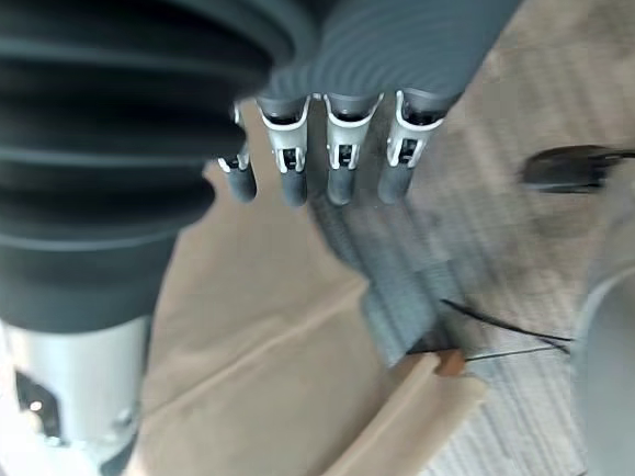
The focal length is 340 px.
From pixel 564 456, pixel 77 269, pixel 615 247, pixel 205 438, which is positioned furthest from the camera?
pixel 564 456

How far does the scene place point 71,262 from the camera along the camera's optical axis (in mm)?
57

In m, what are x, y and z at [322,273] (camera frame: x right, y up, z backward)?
(0.008, -0.054, -0.506)

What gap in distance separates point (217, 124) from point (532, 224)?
2.071 ft

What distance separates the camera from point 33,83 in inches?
1.79

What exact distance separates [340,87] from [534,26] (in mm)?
578

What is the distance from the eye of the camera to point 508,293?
0.63 metres

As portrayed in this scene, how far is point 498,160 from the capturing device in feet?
1.93

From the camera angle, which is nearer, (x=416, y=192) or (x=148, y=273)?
(x=148, y=273)

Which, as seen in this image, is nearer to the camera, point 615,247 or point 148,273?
point 148,273

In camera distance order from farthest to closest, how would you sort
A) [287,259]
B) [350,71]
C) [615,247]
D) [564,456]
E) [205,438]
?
[564,456] > [287,259] > [205,438] > [615,247] > [350,71]

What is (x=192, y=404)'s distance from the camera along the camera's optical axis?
34.1 centimetres

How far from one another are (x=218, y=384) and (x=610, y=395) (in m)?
0.32

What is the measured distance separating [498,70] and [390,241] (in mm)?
336

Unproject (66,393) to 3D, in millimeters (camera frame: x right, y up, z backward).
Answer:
(-52, -32, -67)

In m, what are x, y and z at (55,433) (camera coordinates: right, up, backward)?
(-0.057, -0.043, -0.069)

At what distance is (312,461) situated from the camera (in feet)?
1.33

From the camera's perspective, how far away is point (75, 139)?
4.9 cm

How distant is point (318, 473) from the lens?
404 mm

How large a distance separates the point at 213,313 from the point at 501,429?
0.65 m

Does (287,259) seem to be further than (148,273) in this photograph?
Yes

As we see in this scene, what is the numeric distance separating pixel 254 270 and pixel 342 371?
0.19 meters

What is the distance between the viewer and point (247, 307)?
0.41m
